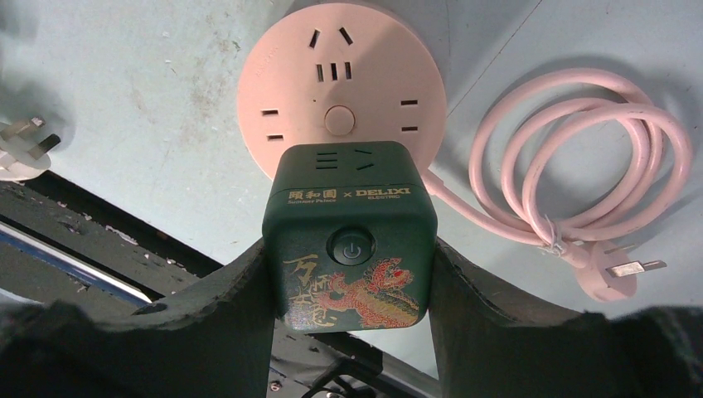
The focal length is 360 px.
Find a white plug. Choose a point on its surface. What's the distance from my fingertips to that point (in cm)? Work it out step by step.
Where the fingertips would meet: at (352, 242), depth ≈ 14.9 cm
White plug: at (25, 162), depth ≈ 20.1 cm
Ahead = object depth − fingertip depth = 20.1 − 14.9 = 5.2 cm
Right of the fingertips ≈ -18.7 cm
Down from the fingertips ≈ -3.9 cm
Total distance = √(ahead² + right² + down²) = √(5.2² + (-18.7)² + (-3.9)²) = 19.8 cm
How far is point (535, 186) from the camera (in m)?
0.192
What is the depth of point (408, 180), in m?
0.122
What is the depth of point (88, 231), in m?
0.255
